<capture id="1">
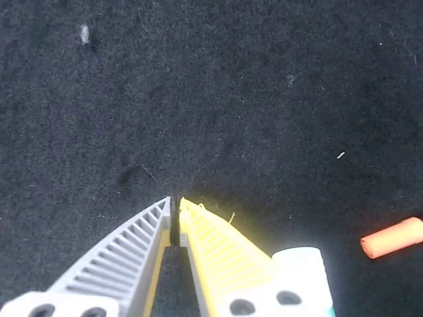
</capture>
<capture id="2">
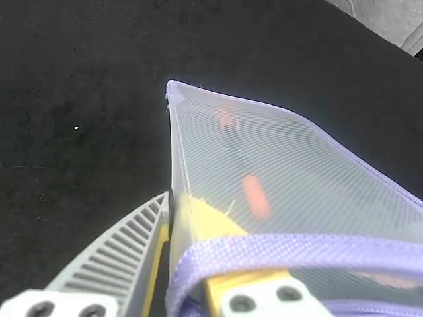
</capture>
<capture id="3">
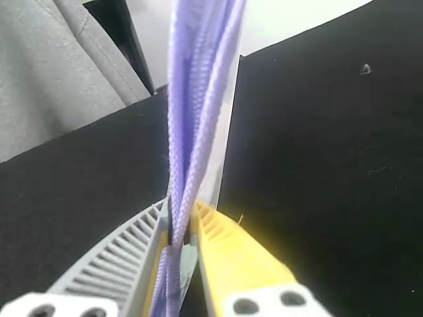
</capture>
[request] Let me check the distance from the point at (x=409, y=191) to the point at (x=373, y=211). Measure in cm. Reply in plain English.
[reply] Going straight from the point at (x=409, y=191) to the point at (x=373, y=211) covers 4.0 cm.
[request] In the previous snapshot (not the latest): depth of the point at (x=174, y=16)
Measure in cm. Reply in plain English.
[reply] The scene depth at the point at (x=174, y=16) is 28.5 cm.
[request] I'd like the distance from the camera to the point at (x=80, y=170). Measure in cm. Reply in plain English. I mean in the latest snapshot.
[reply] The point at (x=80, y=170) lies at roughly 38.2 cm from the camera.
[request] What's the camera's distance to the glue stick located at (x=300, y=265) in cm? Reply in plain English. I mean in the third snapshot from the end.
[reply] The glue stick located at (x=300, y=265) is at a depth of 12.3 cm.
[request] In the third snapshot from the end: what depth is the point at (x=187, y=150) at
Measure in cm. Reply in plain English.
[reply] In camera coordinates, the point at (x=187, y=150) has a depth of 13.5 cm.
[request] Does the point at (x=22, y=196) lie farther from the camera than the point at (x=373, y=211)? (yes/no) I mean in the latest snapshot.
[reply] Yes
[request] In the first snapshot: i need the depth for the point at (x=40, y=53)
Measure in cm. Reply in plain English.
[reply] From where the picture was taken, the point at (x=40, y=53) is about 13.9 cm away.
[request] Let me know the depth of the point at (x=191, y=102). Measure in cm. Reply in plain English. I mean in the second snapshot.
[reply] Measured from the camera, the point at (x=191, y=102) is 26.5 cm away.
